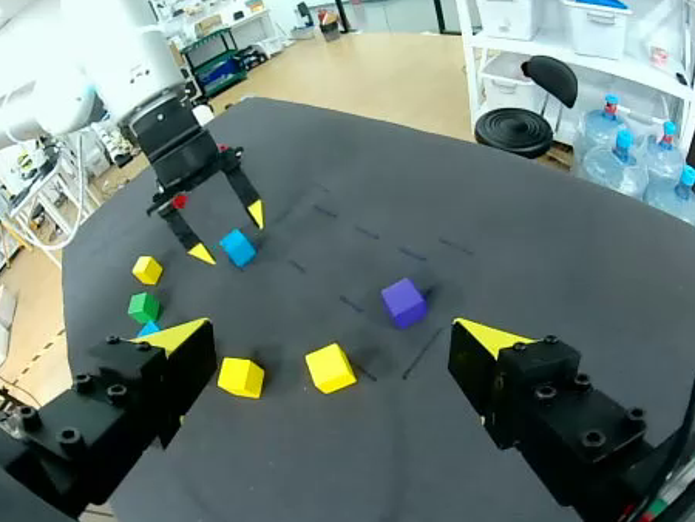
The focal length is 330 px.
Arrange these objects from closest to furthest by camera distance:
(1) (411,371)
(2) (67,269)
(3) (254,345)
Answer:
(1) (411,371), (3) (254,345), (2) (67,269)

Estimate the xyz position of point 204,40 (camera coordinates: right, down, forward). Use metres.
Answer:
(-1.917, -2.833, 3.278)

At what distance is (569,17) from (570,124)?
0.632 m

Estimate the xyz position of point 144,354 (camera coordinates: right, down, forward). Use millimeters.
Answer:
(-53, 27, 72)

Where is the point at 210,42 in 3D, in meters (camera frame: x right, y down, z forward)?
(-1.921, -2.951, 3.474)

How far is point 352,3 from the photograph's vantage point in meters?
3.384

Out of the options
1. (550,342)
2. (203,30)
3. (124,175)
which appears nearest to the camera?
(550,342)

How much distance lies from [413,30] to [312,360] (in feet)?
13.720

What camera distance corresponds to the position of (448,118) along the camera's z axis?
6.160 feet

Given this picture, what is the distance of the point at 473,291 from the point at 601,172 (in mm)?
915

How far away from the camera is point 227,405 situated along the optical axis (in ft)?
0.952

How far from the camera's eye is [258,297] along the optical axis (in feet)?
1.205

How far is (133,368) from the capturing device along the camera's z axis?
0.212 ft

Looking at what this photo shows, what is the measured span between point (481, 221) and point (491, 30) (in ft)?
4.324

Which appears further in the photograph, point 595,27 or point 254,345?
point 595,27

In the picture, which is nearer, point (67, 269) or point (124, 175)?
point (67, 269)

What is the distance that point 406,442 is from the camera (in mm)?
233

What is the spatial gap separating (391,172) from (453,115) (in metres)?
1.772

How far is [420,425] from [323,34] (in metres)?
4.851

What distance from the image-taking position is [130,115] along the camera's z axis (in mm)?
255

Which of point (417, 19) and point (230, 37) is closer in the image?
point (417, 19)

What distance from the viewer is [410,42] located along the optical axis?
9.762ft

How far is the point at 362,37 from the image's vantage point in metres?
3.517
